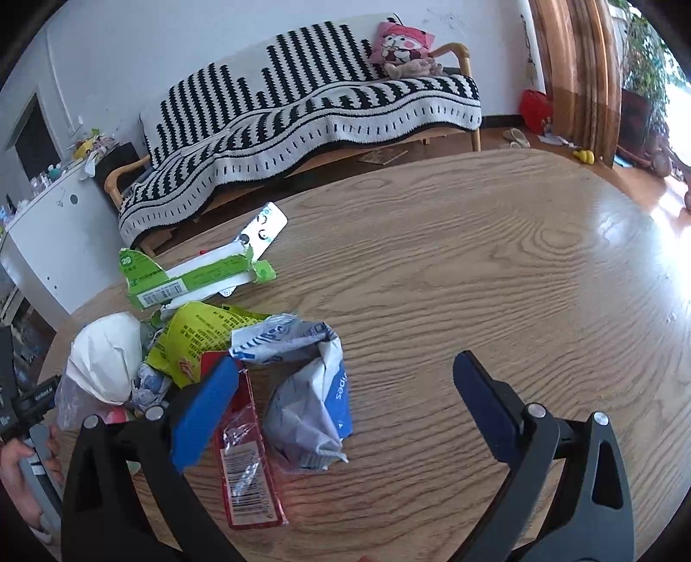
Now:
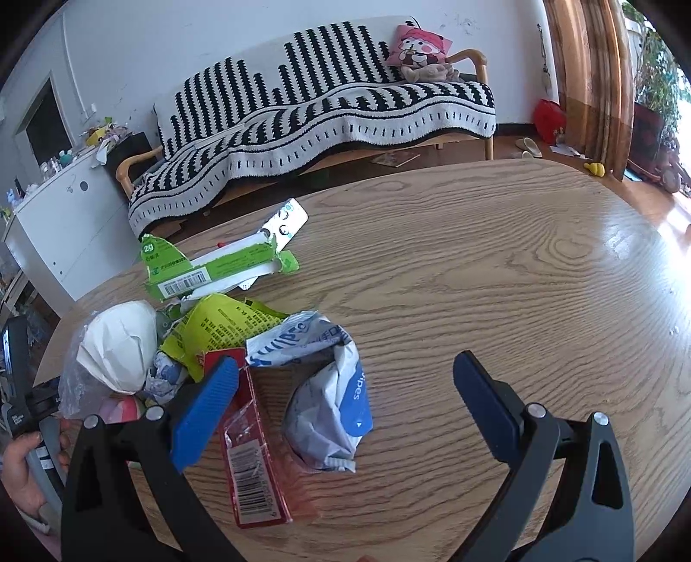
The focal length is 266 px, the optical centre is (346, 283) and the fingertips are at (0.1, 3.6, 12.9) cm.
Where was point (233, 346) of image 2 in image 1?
[213, 350]
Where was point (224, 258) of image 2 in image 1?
[200, 269]
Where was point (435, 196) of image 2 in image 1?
[417, 191]
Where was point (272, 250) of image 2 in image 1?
[247, 260]
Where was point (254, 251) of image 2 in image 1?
[229, 263]
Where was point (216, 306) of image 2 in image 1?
[194, 313]
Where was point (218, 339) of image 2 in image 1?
[198, 344]
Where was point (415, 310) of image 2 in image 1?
[394, 309]
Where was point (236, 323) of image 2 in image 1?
[214, 326]
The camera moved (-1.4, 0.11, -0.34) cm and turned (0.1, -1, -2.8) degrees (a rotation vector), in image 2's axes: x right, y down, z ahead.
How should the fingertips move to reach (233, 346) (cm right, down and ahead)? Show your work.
In image 1: (213, 350)
Lens distortion: too large to triangulate
Estimated depth ≈ 15.0 cm
Right of the camera ≈ -7.0 cm
Down from the camera ≈ 3.9 cm
Offset = (right, down, depth) - fingertips = (-7.0, 3.9, 15.0) - (0.1, 3.6, 12.9) = (-7.1, 0.3, 2.1) cm
Between the fingers? no
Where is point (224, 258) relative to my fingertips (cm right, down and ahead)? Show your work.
In image 1: (200, 269)
Lens distortion: too large to triangulate
Estimated depth ≈ 18.2 cm
Right of the camera ≈ -9.1 cm
Down from the camera ≈ -1.9 cm
Offset = (right, down, depth) - fingertips = (-9.1, -1.9, 18.2) - (0.1, 3.6, 12.9) = (-9.2, -5.5, 5.3) cm
Between the fingers? no
